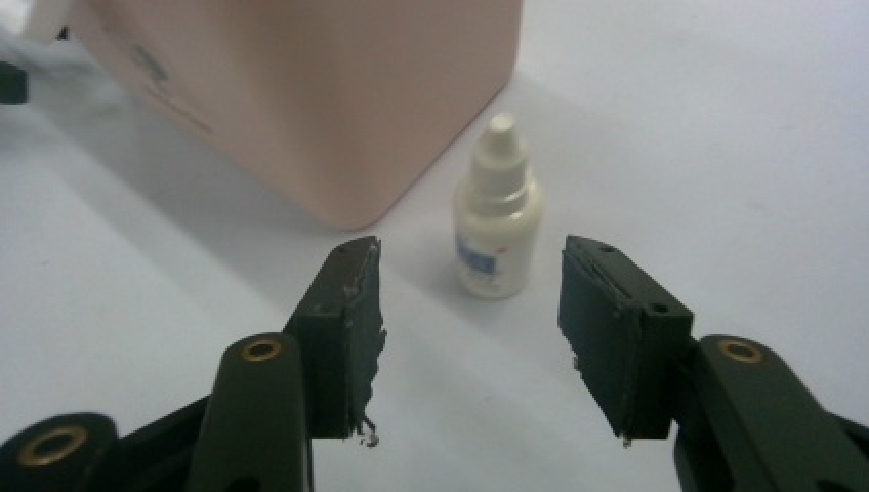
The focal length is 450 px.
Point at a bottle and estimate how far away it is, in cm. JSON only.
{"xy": [497, 220], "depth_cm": 14.2}
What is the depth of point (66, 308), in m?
0.203
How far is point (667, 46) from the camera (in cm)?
25.4
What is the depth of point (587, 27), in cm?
26.9
